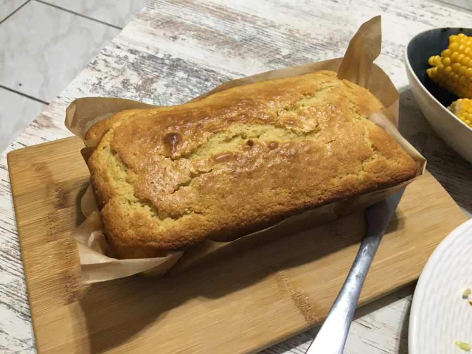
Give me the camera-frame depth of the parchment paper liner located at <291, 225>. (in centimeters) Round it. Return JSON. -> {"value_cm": 36}
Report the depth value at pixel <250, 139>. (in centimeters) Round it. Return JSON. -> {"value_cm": 35}
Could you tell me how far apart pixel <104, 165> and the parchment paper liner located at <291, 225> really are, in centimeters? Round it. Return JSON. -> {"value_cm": 15}
